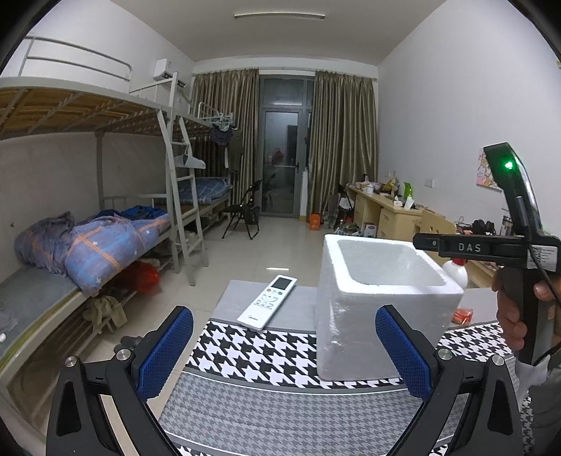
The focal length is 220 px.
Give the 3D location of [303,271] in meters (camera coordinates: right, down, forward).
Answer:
(0.227, 0.427, 2.163)

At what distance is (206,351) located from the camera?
0.981 feet

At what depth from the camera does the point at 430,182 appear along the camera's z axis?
1.924 meters

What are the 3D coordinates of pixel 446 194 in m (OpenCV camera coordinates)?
(1.566, -0.346, 1.642)

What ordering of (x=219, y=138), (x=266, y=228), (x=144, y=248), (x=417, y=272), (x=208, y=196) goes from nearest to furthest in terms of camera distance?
(x=417, y=272) → (x=144, y=248) → (x=219, y=138) → (x=208, y=196) → (x=266, y=228)

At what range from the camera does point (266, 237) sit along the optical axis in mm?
3040

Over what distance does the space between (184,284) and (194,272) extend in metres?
0.223

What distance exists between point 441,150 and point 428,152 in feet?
0.846

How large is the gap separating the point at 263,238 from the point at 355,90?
119.69 inches

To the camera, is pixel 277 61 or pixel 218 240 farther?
pixel 277 61

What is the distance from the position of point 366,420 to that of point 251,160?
12.491 feet

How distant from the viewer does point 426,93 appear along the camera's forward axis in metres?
1.778

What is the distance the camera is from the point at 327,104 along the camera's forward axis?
10.902 feet

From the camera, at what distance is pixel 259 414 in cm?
20.2

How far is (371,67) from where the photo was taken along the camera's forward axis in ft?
10.025

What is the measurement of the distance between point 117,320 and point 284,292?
137.3cm

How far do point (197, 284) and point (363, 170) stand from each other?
320.7 cm

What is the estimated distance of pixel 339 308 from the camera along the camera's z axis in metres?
0.218

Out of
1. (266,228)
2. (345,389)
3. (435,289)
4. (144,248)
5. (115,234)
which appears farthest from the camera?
(266,228)

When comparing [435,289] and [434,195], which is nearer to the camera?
[435,289]

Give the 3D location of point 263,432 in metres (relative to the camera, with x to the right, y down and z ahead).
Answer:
(-0.022, 0.238, 0.175)

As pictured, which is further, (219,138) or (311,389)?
(219,138)

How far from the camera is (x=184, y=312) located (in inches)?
3.85
